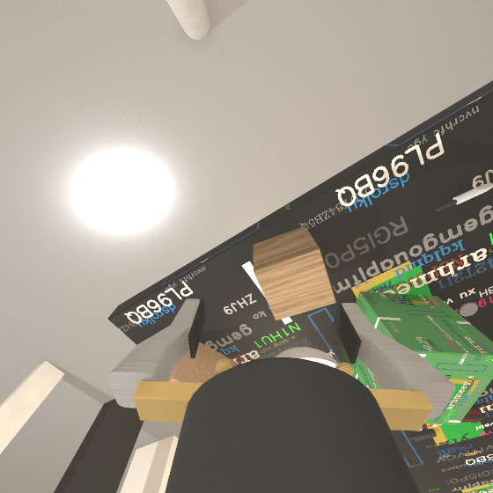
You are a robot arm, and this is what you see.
### Please report the up or down distance, in the wrist camera image, between the gripper's pointing line and the box at pixel (x=433, y=342). Answer in cm. Number only. Positive means up.
-8

### Is the separation between the cube at pixel (x=292, y=274) and the tool tip below 3 centimeters? Return a boolean.
False

### My fingers vs the box at pixel (x=433, y=342): how far apart, left to right in cm? Number only. Count left as positive.
-15

### Relative to the TCP, is the point at (x=459, y=217) off to the right? Return a boolean.
True

### How far must I push the gripper forward so the fingertips line up with the box at pixel (x=433, y=342) in cm? Number only.
6

### For the TCP to reach the plug at pixel (x=466, y=195), what translation is needed in the TCP frame in cm? Number only. Count left and up and forward as positive.
-19, 4, 12

### is the coin at pixel (x=468, y=309) left of the jaws
Return a boolean.
False

